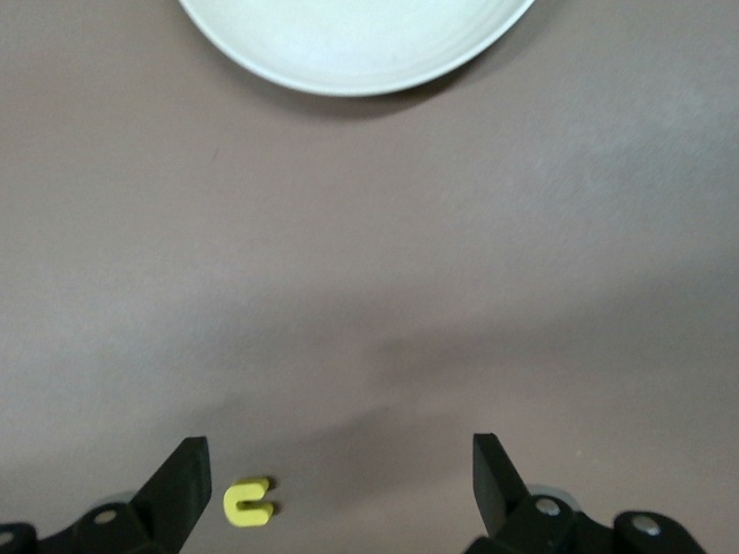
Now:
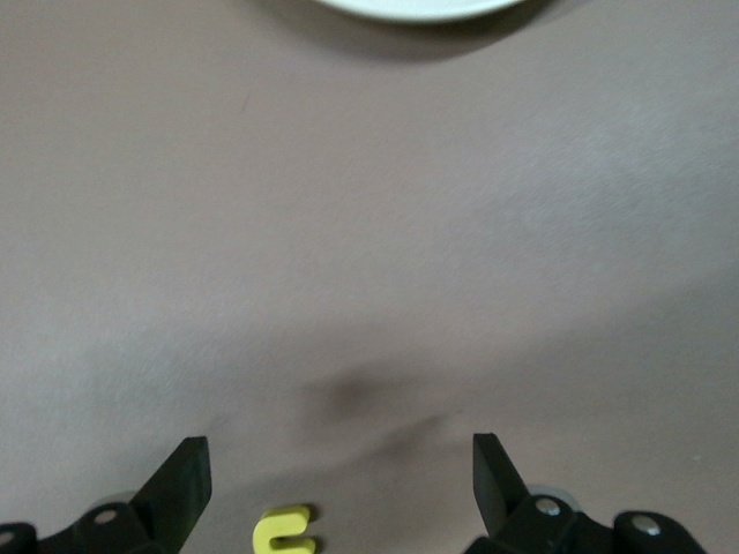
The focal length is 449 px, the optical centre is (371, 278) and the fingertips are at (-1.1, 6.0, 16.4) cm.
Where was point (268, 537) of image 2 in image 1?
[235, 500]
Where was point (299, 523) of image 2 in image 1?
[259, 491]
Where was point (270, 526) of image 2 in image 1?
[237, 492]
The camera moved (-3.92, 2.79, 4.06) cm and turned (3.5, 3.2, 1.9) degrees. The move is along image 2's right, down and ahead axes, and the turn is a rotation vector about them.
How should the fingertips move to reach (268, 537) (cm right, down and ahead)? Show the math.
Same point in image 1: (235, 500)
Lens distortion: small
Without the rotation = (235, 500) rotated by (-3.5, -3.2, -1.9) degrees = (210, 545)
Disparity in x = 210 - 268 = -58 px
Pixels from centre = 210 - 371 = -161 px
Depth = (focal length * move right - pixels from centre * move ahead) / disparity = (449 * (-3.92) - (-161) * 4.06) / (-58) = (-1760.08 - (-653.66)) / (-58) = -1106.42 / (-58) = 19.1 cm
Right of the camera = (x - centre x) * depth / focal length = (268 - 371) * 19.1 / 449 = -4.4 cm
Down from the camera = (y - centre y) * depth / focal length = (537 - 278) * 19.1 / 449 = 11.0 cm
From the fingertips = (right, down, depth) - fingertips = (-4.4, 11.0, 19.1) - (-1.1, 6.0, 16.4) = (-3.3, 5.0, 2.7) cm
Between the fingers? no
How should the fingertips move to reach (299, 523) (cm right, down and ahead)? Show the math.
Same point in image 1: (259, 491)
Lens distortion: small
Without the rotation = (259, 491) rotated by (-3.5, -3.2, -1.9) degrees = (236, 534)
Disparity in x = 236 - 299 = -63 px
Pixels from centre = 236 - 371 = -135 px
Depth = (focal length * move right - pixels from centre * move ahead) / disparity = (449 * (-3.92) - (-135) * 4.06) / (-63) = (-1760.08 - (-548.1)) / (-63) = -1211.98 / (-63) = 19.2 cm
Right of the camera = (x - centre x) * depth / focal length = (299 - 371) * 19.2 / 449 = -3.1 cm
Down from the camera = (y - centre y) * depth / focal length = (523 - 278) * 19.2 / 449 = 10.5 cm
From the fingertips = (right, down, depth) - fingertips = (-3.1, 10.5, 19.2) - (-1.1, 6.0, 16.4) = (-2.0, 4.5, 2.8) cm
Between the fingers? no
